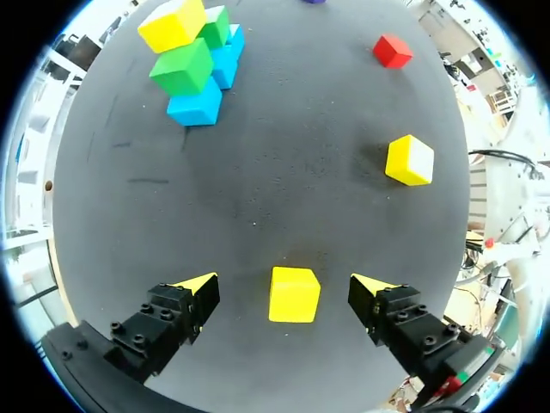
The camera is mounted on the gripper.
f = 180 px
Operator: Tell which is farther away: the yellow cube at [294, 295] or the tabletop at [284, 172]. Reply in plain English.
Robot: The tabletop is the farther one.
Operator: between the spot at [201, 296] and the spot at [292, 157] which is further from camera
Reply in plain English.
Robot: The spot at [292, 157] is the farther one.
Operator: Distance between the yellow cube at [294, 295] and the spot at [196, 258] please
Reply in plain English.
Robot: It's about 82 millimeters.
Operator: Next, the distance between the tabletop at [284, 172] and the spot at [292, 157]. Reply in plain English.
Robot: Straight line: 13 millimeters.
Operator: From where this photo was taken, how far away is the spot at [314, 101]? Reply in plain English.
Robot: That's 127 millimeters.
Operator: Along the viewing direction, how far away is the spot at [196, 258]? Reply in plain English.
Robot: I'd estimate 129 millimeters.
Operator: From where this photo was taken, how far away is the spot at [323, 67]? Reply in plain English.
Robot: It's roughly 126 millimeters from the lens.
